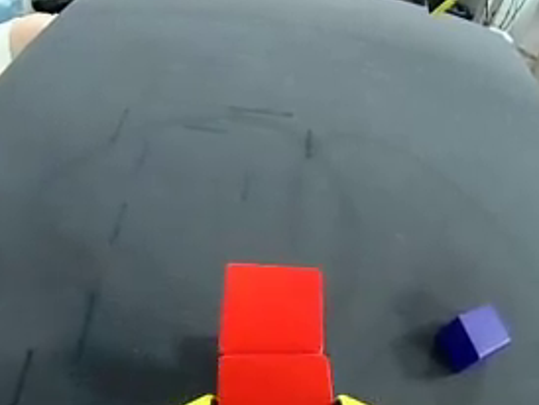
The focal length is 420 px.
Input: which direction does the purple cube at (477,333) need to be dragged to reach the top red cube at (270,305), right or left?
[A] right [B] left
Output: [B] left
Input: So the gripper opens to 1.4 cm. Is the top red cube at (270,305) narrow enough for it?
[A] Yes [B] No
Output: [B] No
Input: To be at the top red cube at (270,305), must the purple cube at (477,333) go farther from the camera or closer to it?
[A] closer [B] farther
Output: [A] closer
